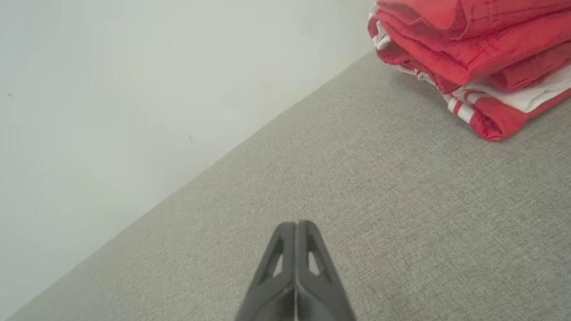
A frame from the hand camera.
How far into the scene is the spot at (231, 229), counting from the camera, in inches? 11.4 in
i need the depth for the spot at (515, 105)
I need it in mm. 193 mm
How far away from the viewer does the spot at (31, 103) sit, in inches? 24.0 in
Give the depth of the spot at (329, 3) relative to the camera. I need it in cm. 59.4 cm
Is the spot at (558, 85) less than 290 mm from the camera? yes
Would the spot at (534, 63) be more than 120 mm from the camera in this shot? yes
